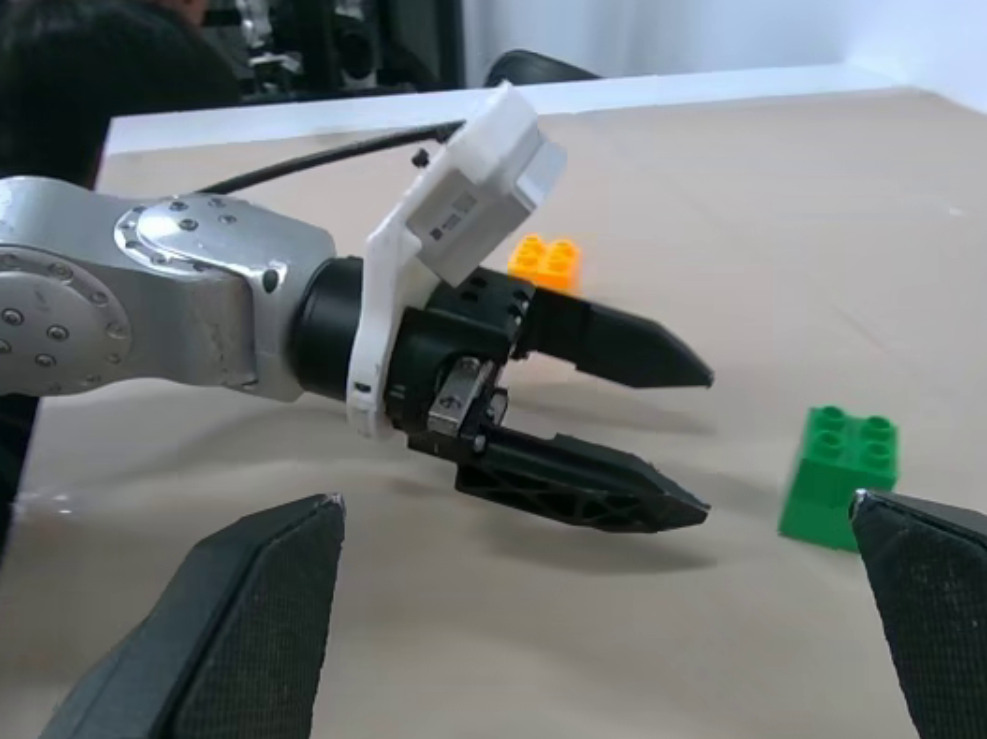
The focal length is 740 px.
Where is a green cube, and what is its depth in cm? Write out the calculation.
Pixel: (838, 479)
Edges: (825, 547), (860, 417)
Apparent size = sqrt((860 - 825)^2 + (547 - 417)^2) = 135 px
True size: about 4.6 cm
Depth = focal length * true size / apparent size = 740 * 4.6 / 135 = 25.2 cm
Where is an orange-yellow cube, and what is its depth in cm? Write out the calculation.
Pixel: (542, 264)
Edges: (510, 259), (579, 267)
Apparent size = sqrt((579 - 510)^2 + (267 - 259)^2) = 69 px
True size: about 3.5 cm
Depth = focal length * true size / apparent size = 740 * 3.5 / 69 = 37.5 cm
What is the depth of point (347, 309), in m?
0.23
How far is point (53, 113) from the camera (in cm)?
87.0
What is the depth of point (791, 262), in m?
0.42
